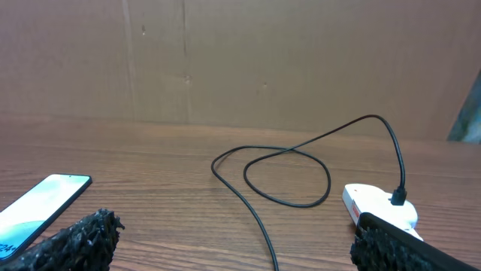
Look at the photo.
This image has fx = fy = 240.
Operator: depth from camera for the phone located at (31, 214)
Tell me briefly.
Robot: Around 12.9 inches.
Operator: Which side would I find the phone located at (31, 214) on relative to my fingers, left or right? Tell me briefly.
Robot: Left.
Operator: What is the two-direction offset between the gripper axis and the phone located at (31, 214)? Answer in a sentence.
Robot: It's 11.1 inches to the left and 6.4 inches down in the gripper's frame.
